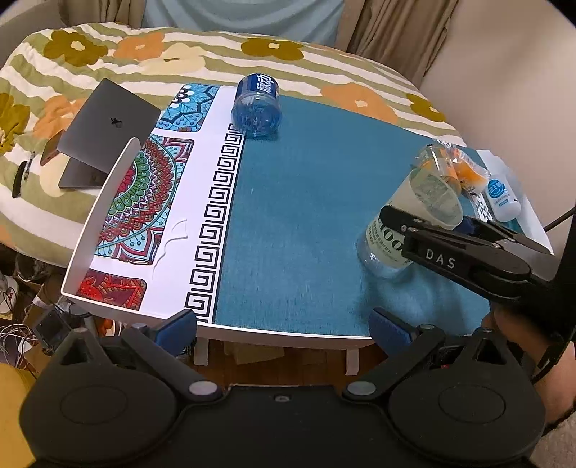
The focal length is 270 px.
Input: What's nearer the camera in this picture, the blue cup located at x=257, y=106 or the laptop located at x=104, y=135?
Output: blue cup
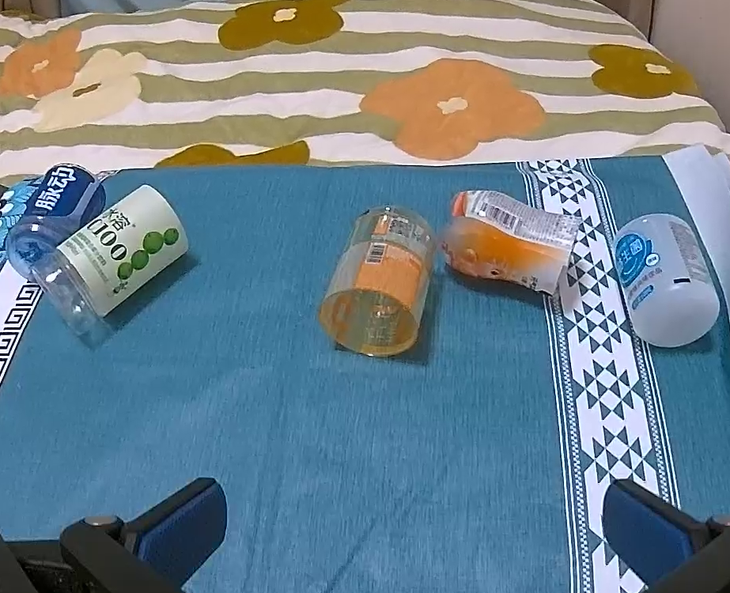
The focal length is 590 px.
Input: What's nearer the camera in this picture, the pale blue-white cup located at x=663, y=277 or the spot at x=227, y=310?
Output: pale blue-white cup located at x=663, y=277
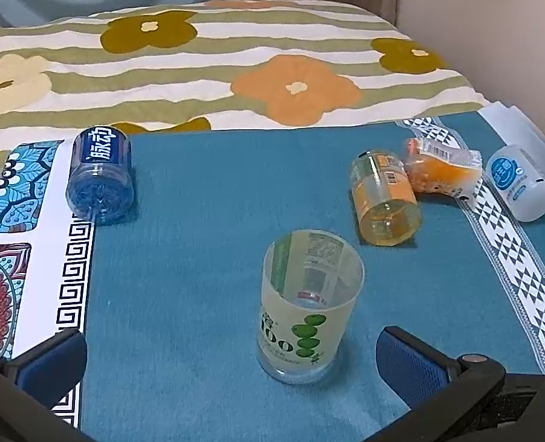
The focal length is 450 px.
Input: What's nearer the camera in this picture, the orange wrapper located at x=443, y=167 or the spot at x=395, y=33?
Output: orange wrapper located at x=443, y=167
